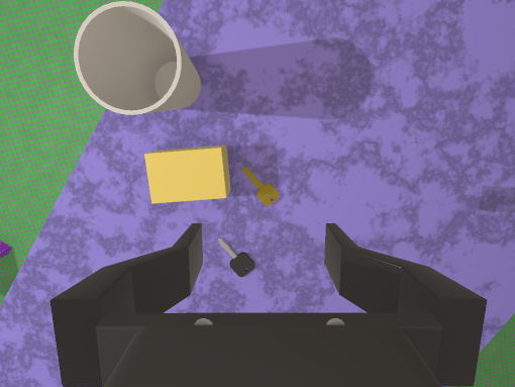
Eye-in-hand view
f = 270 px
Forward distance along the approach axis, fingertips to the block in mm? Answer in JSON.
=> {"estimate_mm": 122}
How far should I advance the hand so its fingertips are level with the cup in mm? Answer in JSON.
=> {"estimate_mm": 115}
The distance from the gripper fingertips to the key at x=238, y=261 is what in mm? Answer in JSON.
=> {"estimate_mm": 182}
